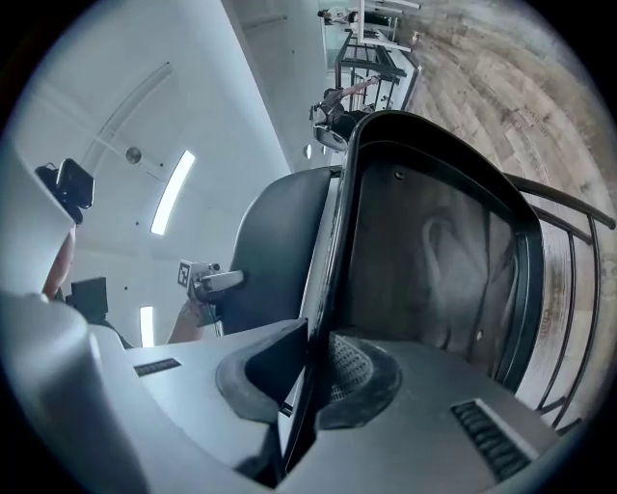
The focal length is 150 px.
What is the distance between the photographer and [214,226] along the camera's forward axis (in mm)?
3195

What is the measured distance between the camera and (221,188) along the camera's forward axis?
3.080 meters

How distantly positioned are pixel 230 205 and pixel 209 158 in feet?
4.426

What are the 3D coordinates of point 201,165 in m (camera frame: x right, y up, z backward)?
(-2.273, 1.672, -2.342)

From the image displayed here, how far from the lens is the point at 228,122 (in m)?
2.128

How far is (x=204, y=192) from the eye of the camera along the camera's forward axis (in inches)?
104.54

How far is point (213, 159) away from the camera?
2558 mm

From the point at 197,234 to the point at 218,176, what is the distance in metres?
1.444

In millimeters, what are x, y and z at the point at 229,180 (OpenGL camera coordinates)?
(-2113, 1686, -3261)

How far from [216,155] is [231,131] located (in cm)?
63.3

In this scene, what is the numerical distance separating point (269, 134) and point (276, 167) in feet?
3.518

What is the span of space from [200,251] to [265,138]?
2897 mm

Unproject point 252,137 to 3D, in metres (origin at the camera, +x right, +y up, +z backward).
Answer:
(-1.291, 2.347, -2.565)

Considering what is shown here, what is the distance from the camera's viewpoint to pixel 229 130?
7.694 feet

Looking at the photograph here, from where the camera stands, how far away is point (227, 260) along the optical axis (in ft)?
12.780

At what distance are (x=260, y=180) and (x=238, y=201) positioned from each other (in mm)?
934

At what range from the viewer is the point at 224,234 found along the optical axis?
11.795 ft

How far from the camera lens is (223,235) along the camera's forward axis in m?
3.567
